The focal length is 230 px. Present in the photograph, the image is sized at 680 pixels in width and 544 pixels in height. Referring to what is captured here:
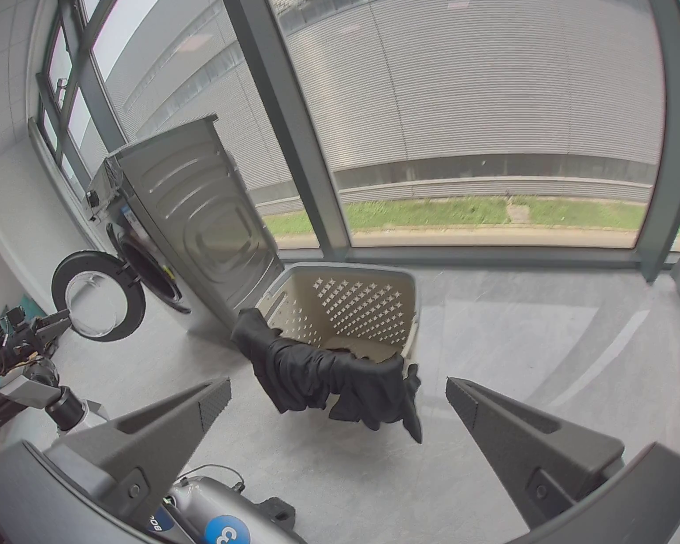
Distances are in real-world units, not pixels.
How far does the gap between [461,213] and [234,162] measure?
0.888 meters

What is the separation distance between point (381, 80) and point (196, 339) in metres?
1.388

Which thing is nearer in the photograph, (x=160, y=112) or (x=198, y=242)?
(x=198, y=242)

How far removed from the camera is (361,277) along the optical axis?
0.577 meters

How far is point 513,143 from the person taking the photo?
585mm

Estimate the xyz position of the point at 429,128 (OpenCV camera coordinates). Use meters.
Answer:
(0.301, -0.477, 0.658)

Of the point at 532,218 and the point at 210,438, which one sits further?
the point at 532,218

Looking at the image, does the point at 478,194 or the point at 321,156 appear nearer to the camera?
the point at 478,194

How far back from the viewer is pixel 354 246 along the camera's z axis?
45.49 inches

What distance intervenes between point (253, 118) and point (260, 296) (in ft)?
2.486

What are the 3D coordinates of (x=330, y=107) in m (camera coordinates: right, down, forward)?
(-0.030, -0.596, 0.715)

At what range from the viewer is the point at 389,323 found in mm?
659

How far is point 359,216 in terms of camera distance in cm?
102.7

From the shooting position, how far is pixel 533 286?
731 millimetres

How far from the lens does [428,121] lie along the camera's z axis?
0.644m

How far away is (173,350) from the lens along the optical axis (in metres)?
1.027

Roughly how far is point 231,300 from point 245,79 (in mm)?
873

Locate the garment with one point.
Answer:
(323, 375)
